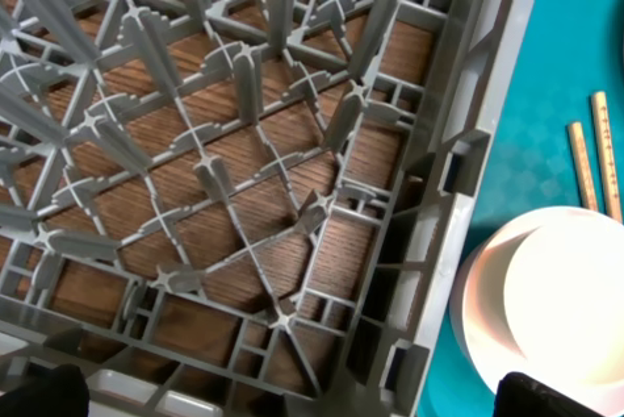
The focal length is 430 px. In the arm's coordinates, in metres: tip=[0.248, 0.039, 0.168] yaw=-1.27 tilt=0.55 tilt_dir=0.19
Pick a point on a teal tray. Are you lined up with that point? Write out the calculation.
Teal tray: pixel (570, 66)
Where the gripper would land: (271, 320)
Error right in the picture ≈ 0.202 m
Error up in the picture ≈ 0.173 m
Picture right, in the arm's axes = (cos(yaw), sin(yaw)) = (cos(-1.27), sin(-1.27)) = (0.296, -0.955)
Picture up, in the arm's axes = (-sin(yaw), cos(yaw)) = (0.955, 0.296)
Move = error right × picture right + error up × picture up = 0.202 × (0.296, -0.955) + 0.173 × (0.955, 0.296) = (0.225, -0.142) m
Target = tip + move = (0.248, 0.039) + (0.225, -0.142) = (0.473, -0.103) m
Length of the move = √(0.225² + (-0.142)²) = 0.266 m
Lined up (within 0.02 m)? 0.266 ≥ 0.02, so no
